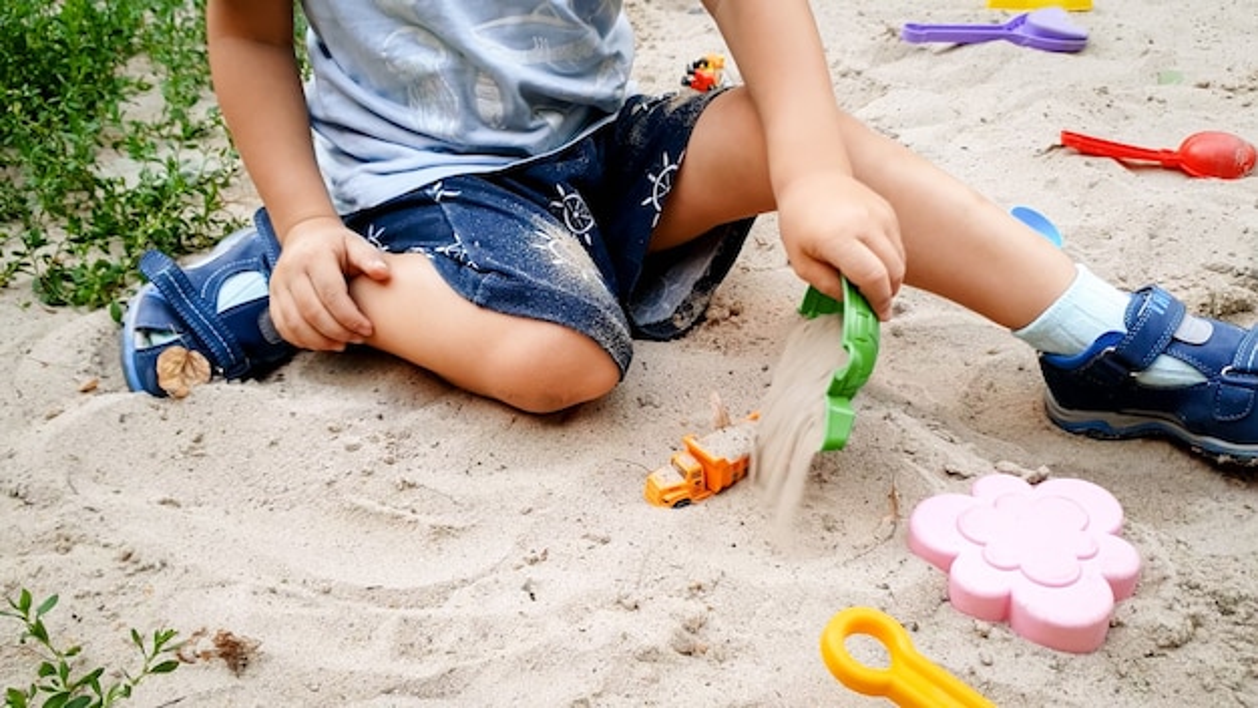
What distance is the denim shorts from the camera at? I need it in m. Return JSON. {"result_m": 1.003}
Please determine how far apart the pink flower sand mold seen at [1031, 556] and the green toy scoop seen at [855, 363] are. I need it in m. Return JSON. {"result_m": 0.121}
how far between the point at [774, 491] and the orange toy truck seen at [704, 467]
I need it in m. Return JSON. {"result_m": 0.037}
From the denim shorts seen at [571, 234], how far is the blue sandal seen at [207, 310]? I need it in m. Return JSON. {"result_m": 0.203}
